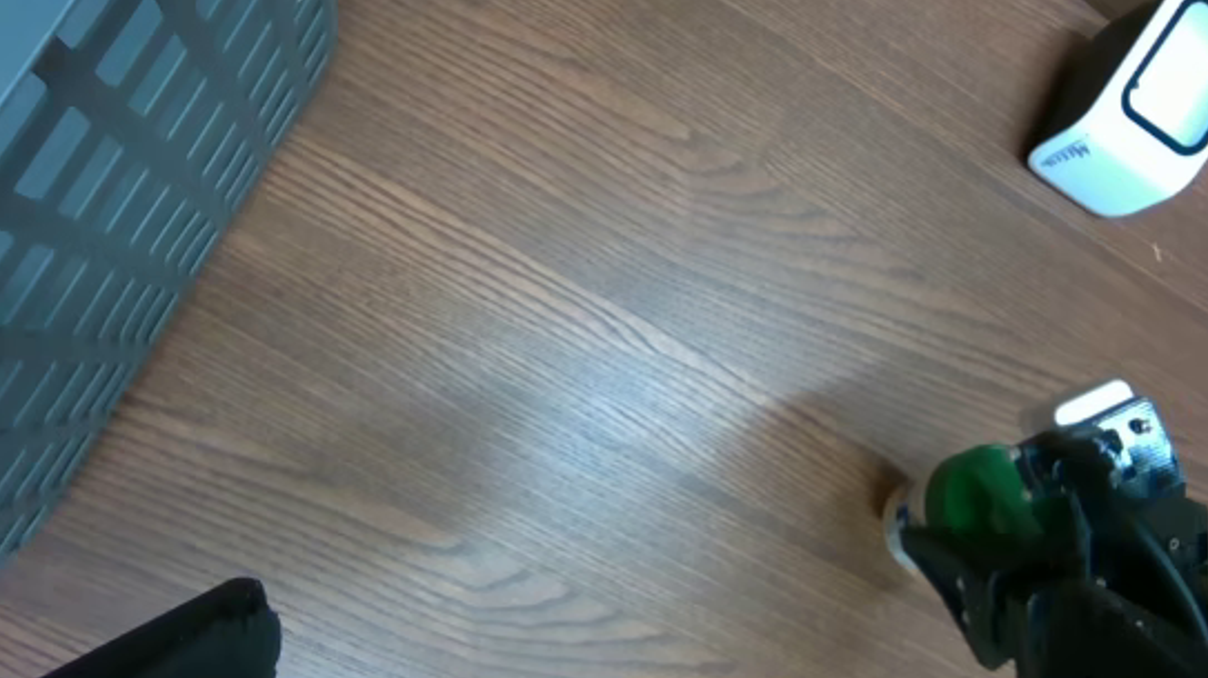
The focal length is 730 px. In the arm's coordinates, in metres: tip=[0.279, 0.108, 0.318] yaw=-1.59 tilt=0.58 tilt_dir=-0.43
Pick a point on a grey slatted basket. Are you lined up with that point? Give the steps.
Grey slatted basket: pixel (96, 141)
Spot straight below the gripper: (478, 464)
Offset right in the image ~ -0.118 m
Offset up in the image ~ 0.103 m
Image right, in the arm's axes = (cos(yaw), sin(yaw)) = (cos(-1.59), sin(-1.59)) = (-0.019, -1.000)
Image up, in the arm's axes = (-sin(yaw), cos(yaw)) = (1.000, -0.019)
Move = offset right * image right + offset up * image up = -0.118 * (-0.019, -1.000) + 0.103 * (1.000, -0.019) = (0.105, 0.116) m
Target = tip + move = (0.279, 0.108) + (0.105, 0.116) = (0.384, 0.224) m
Length of the move = sqrt(0.105**2 + 0.116**2) = 0.156 m
Lined up (within 0.02 m)? 0.156 >= 0.02, so no
